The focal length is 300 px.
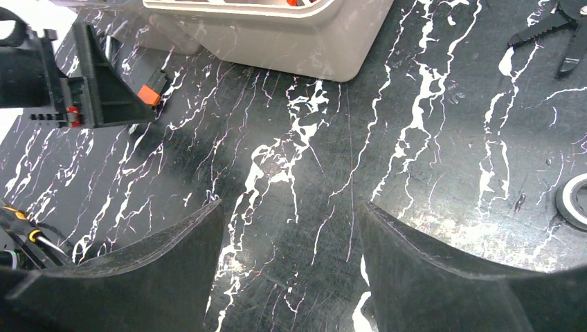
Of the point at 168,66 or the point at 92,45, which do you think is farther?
the point at 168,66

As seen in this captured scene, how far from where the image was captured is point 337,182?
26.3 cm

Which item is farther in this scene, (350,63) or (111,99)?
(111,99)

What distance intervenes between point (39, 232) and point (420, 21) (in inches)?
21.58

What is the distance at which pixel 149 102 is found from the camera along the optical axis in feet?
1.320

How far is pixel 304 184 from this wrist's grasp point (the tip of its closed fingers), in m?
0.127

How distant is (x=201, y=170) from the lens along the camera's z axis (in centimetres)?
33.3

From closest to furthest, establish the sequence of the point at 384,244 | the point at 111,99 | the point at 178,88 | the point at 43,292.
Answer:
the point at 43,292, the point at 384,244, the point at 111,99, the point at 178,88

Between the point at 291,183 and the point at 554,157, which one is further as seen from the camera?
the point at 291,183

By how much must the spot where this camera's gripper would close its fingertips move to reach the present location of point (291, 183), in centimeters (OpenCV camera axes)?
(-0.1, -0.5, 13.2)

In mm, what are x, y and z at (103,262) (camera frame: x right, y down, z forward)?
(-48, 23, 74)

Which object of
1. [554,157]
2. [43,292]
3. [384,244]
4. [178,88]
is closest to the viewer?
[43,292]

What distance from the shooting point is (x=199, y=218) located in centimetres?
11.6

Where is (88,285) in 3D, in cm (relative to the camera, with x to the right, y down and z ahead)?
(-3.6, 2.0, 5.2)

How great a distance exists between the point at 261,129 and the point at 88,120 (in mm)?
170

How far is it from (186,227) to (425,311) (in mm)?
80

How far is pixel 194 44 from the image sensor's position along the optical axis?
38.7 centimetres

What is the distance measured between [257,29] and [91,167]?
330mm

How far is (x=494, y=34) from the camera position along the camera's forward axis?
248 mm

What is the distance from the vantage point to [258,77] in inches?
13.52

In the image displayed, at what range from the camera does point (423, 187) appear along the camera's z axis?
0.762ft

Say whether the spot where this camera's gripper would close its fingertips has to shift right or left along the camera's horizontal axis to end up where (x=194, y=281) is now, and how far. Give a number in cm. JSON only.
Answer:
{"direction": "left", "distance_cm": 3.3}

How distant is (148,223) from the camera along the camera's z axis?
341 mm

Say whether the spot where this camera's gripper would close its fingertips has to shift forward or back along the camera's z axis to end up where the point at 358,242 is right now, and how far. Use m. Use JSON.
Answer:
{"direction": "forward", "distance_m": 0.090}

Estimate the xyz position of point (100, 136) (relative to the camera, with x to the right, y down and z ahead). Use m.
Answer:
(-0.284, -0.048, 0.436)

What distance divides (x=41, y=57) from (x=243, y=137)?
0.659 feet

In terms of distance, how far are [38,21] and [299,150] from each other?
64.0 cm
